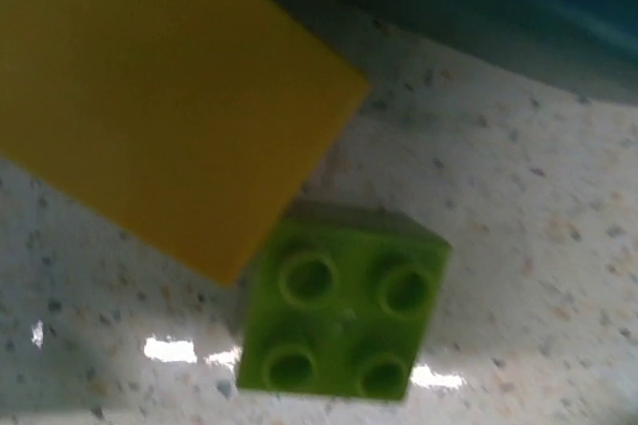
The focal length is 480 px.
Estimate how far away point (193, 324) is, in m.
0.10
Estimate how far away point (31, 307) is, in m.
0.09
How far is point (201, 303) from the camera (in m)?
0.10
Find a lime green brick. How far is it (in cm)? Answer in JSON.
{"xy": [346, 281], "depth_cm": 7.7}
